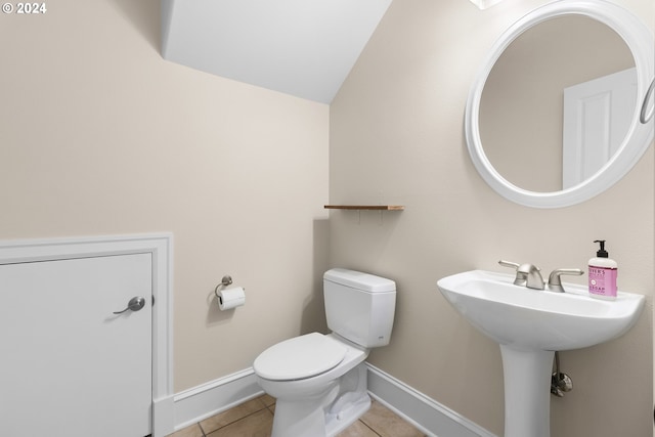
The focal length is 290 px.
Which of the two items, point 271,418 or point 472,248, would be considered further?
point 271,418

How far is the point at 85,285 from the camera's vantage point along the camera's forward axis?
1330mm

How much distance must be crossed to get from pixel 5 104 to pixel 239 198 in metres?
1.02

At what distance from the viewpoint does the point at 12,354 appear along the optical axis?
1198 mm

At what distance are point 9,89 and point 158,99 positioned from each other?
0.53m

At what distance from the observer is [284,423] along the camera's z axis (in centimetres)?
138

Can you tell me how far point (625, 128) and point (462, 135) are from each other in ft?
1.82

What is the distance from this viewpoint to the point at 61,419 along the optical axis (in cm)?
129

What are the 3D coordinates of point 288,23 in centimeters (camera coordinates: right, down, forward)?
(-22, -107, 162)

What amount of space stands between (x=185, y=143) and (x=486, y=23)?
157cm

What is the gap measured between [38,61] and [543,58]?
207 cm

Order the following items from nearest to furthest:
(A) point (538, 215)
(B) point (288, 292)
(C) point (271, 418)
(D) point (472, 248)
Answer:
(A) point (538, 215) → (D) point (472, 248) → (C) point (271, 418) → (B) point (288, 292)

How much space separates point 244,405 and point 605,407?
1706 millimetres

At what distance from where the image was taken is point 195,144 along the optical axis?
1614mm

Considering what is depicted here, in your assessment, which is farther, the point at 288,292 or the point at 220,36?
the point at 288,292

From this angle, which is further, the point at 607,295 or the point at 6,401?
the point at 6,401

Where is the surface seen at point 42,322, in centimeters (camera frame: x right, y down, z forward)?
(-121, 44, 125)

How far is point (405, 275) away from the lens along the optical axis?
1646 mm

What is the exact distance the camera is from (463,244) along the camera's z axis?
4.56 ft

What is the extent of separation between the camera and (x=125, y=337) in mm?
1427

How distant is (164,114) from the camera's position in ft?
4.99

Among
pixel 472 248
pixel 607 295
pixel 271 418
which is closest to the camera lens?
pixel 607 295

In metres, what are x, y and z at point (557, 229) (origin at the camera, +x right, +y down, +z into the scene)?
(0.86, 0.04, 1.10)
